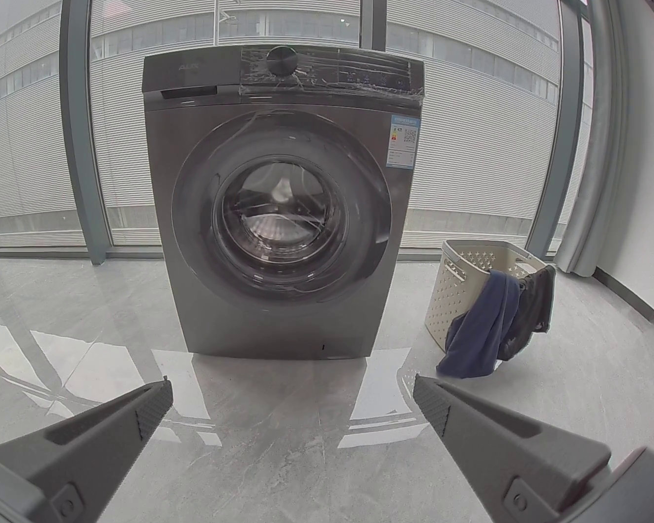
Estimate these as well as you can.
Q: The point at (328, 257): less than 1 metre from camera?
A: Yes
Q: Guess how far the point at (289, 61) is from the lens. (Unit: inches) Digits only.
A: 15.2
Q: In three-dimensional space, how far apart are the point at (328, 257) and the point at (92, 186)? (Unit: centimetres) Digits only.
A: 134.5
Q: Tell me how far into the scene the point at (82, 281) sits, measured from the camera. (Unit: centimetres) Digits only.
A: 93.2
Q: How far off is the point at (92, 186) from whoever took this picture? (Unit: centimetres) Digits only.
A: 97.6
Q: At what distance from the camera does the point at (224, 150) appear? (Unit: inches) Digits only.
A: 17.3
